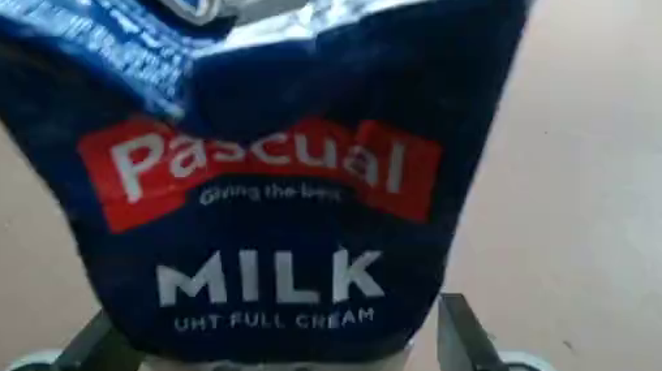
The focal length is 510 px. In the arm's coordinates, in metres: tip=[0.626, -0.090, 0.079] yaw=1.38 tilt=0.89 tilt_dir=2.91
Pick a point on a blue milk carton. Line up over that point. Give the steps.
Blue milk carton: at (283, 160)
Where the gripper would land: (294, 298)
Offset right in the picture ≈ -0.001 m
Offset up in the picture ≈ -0.019 m (as if seen from straight overhead; perspective puts the point's pixel above the landing spot)
Picture right, in the arm's axes = (cos(yaw), sin(yaw)) = (cos(1.38), sin(1.38)) = (0.190, 0.982)
Picture up, in the arm's axes = (-sin(yaw), cos(yaw)) = (-0.982, 0.190)
Move = offset right · picture right + offset up · picture up = -0.001 · (0.190, 0.982) + (-0.019) · (-0.982, 0.190) = (0.018, -0.005) m
New position = tip + move = (0.626, -0.090) + (0.018, -0.005) = (0.644, -0.095) m
Length of the move = √(0.018² + (-0.005)²) = 0.019 m
Lined up before the move (within 0.02 m)? 0.019 < 0.02, so yes
